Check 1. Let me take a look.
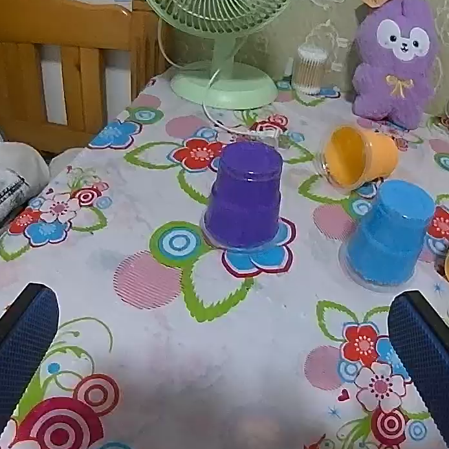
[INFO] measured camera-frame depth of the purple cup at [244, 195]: 322 mm.
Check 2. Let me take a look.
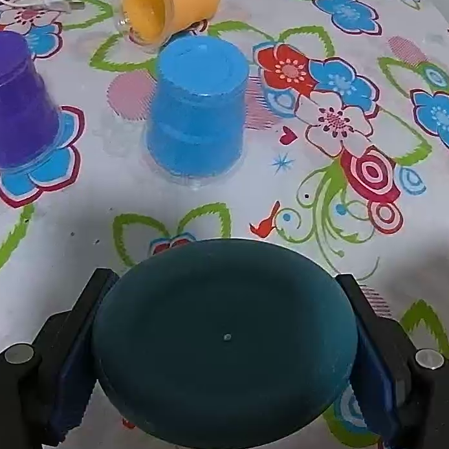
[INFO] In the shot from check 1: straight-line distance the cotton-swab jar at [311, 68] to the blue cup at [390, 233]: 421 mm.
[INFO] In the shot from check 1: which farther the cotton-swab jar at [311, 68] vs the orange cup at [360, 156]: The cotton-swab jar.
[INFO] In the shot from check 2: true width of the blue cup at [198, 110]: 58 mm.
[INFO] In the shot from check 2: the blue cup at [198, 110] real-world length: 91 mm.
